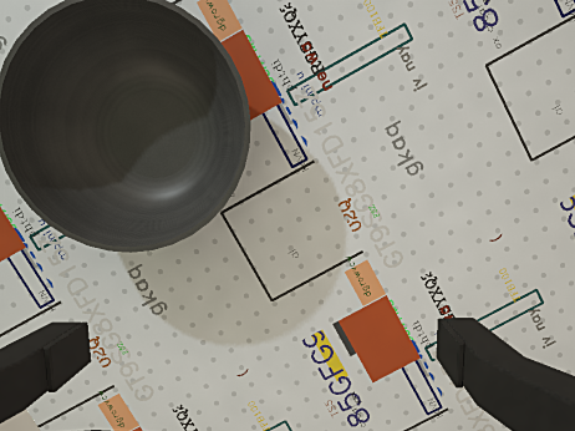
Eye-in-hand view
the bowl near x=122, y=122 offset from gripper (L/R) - left by 10.3 centimeters
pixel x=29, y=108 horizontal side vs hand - left
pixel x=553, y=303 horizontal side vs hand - right
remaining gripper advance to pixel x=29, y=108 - 12.6 centimeters
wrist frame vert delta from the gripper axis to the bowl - up by 7.9 centimeters
